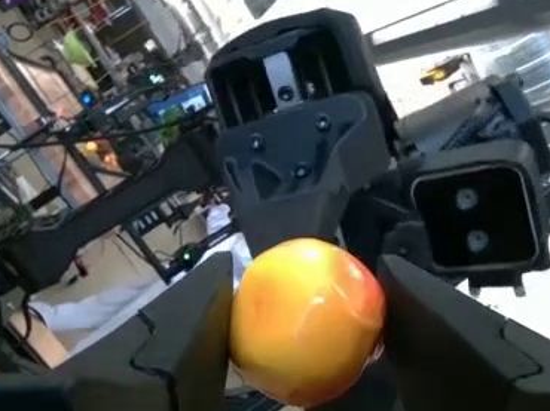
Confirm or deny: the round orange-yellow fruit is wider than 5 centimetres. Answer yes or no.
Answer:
no
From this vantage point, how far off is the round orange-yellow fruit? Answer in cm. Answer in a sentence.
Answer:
The distance from the camera to the round orange-yellow fruit comes out to 8.8 centimetres.
